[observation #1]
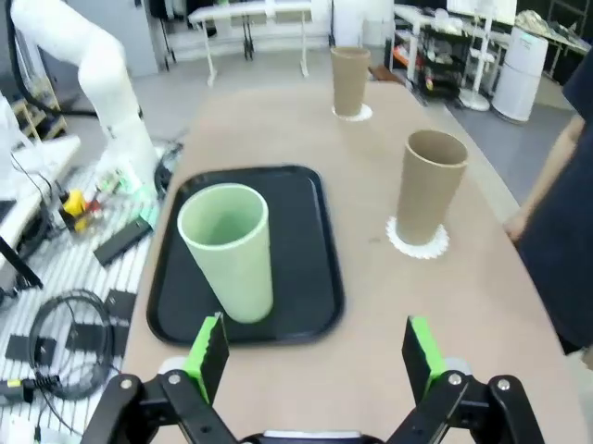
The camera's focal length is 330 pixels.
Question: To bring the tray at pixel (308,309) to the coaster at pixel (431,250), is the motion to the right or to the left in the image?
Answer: Right

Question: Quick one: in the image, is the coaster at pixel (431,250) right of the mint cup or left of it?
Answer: Right

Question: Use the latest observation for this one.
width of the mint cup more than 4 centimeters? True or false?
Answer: True

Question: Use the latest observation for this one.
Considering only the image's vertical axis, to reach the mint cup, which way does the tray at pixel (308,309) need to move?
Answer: Up

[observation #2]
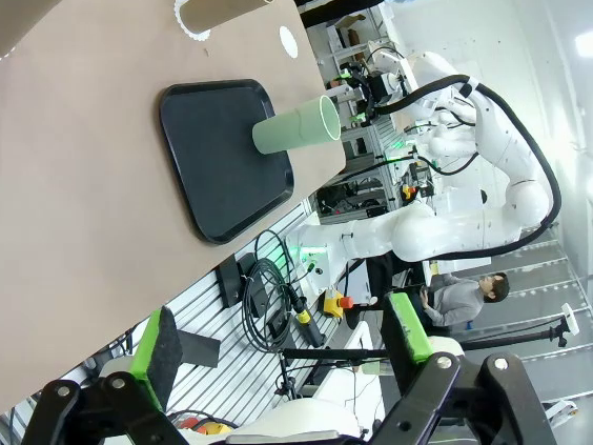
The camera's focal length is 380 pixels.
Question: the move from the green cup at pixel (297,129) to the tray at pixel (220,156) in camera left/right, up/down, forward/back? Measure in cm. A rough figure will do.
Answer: 14 centimeters to the left, 5 centimeters down and 4 centimeters back

